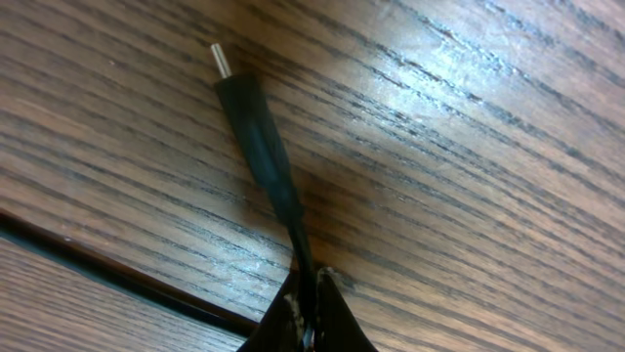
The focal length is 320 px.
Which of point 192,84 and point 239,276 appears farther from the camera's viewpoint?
point 239,276

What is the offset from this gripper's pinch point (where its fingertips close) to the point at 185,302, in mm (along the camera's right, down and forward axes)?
(-40, 6, 5)

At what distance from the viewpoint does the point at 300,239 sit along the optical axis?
88 millimetres

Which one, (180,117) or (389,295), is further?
(389,295)

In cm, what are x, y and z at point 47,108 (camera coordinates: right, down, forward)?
(-6.4, -1.6, 7.5)

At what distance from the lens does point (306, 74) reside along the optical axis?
71mm

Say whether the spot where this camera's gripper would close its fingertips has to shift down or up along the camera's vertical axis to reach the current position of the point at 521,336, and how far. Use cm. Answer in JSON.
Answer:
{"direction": "down", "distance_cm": 1.9}

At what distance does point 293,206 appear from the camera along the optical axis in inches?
3.29

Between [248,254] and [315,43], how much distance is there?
59 millimetres

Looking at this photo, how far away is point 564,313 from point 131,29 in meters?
0.14

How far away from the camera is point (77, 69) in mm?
71

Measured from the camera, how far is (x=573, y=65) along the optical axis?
0.225 ft

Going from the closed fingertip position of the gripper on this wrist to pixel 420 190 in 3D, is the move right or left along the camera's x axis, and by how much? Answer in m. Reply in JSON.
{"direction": "right", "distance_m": 0.029}

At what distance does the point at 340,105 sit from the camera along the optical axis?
74 mm

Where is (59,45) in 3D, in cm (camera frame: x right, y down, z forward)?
(-5.6, -2.9, 6.9)

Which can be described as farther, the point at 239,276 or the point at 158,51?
the point at 239,276

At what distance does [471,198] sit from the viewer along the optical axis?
8.3 centimetres

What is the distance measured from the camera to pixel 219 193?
84mm

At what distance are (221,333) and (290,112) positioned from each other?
0.08 meters

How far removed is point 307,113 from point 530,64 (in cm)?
5.0

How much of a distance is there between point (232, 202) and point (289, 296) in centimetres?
2.8

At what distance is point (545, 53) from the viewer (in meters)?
0.07

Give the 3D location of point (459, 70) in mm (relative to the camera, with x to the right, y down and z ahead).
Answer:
(32, -23, 70)

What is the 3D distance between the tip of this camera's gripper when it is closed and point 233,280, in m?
0.02
